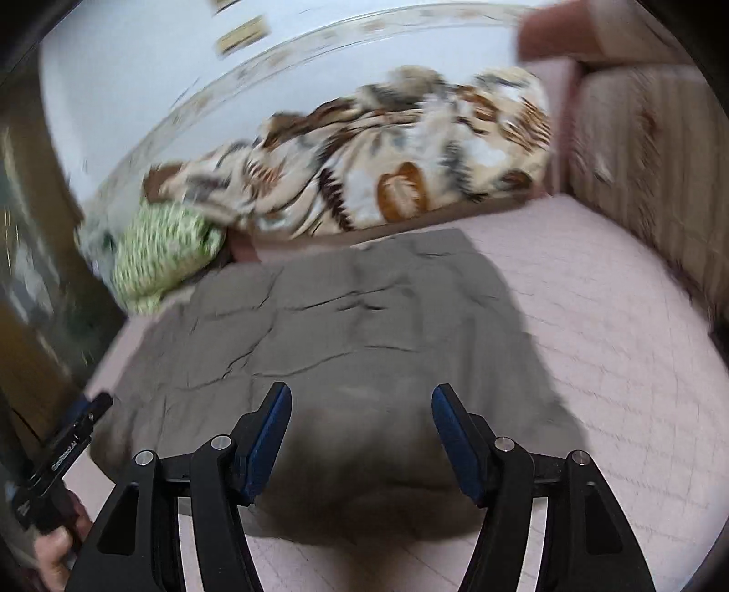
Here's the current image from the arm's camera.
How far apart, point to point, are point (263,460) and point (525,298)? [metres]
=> 0.338
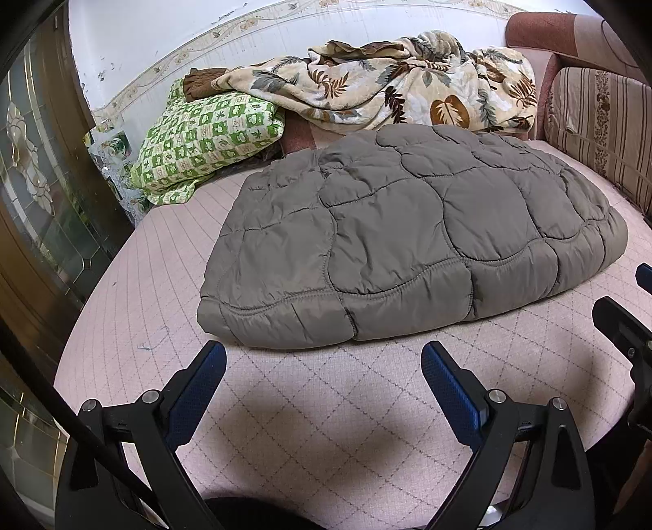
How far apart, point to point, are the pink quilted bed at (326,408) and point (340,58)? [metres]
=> 0.860
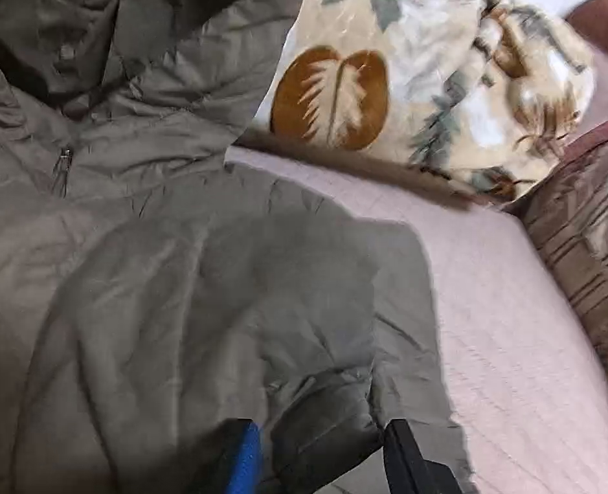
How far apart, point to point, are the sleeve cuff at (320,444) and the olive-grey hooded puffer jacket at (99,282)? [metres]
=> 0.113
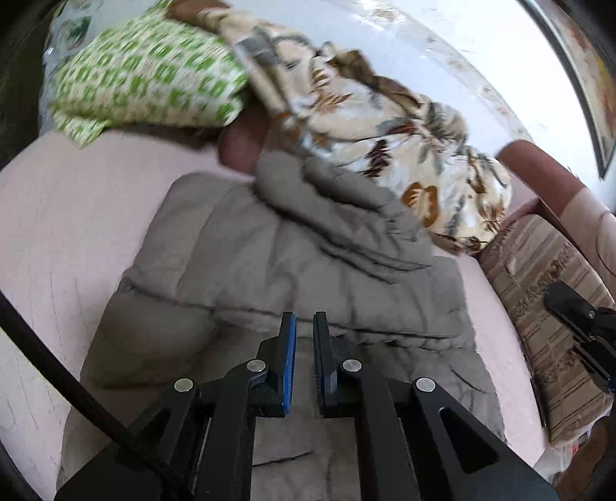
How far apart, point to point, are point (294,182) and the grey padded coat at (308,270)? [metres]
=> 0.118
